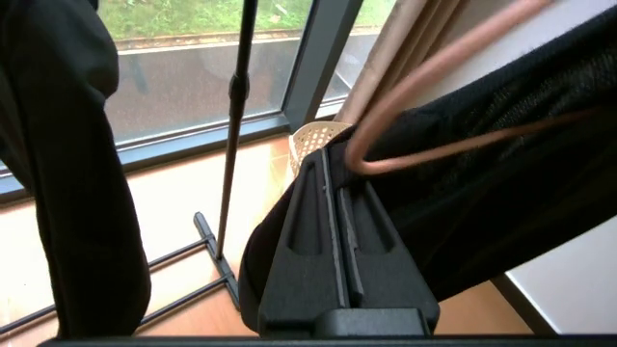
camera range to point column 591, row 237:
106 centimeters.
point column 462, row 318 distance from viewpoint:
129 centimeters.
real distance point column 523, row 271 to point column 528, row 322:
25 centimeters.
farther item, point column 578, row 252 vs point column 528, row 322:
Point column 528, row 322.
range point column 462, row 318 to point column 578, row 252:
49 centimeters.
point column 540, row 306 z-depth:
128 centimeters.
